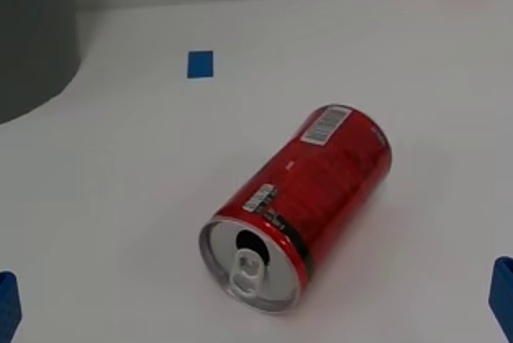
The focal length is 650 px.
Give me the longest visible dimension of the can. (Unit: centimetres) 11.1 centimeters
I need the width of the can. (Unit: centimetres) 4.6 centimeters
